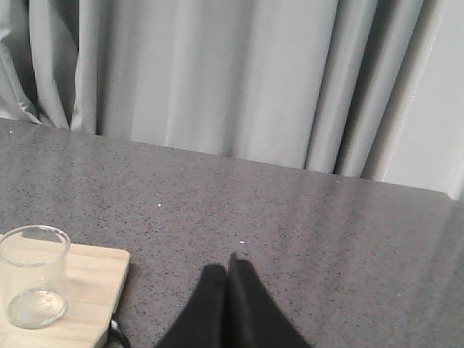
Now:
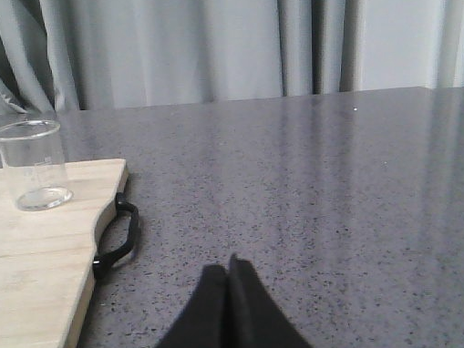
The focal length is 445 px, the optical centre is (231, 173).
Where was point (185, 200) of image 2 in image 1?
hidden
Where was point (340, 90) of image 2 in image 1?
[362, 177]
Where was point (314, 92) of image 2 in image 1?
[334, 172]
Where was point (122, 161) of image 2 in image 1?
[126, 256]
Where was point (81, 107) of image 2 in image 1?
[97, 131]
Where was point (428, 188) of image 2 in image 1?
out of view
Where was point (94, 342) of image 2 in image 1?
out of view
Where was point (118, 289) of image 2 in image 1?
out of view
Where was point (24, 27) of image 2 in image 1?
[57, 43]
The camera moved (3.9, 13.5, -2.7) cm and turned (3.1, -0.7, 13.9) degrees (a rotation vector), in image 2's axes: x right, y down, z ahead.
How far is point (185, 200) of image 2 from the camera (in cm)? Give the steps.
Match in image 1: hidden, so can't triangulate
Estimated depth ≈ 39.6 cm
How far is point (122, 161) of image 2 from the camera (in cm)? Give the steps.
Match in image 1: (126, 256)
Lens distortion: small
With the camera's turn undone = (126, 256) rotated by (-3.1, 0.7, -13.9) degrees = (156, 303)
Parallax in y = 303 - 161 = 142 px
Pixels from centre = 303 - 173 = 130 px
Depth = (focal length · move down - pixels from centre · move ahead) / parallax = (445 · 13.5 - 130 · (-2.7)) / 142 = (6007.5 - (-351)) / 142 = 6358.5 / 142 = 44.8 cm
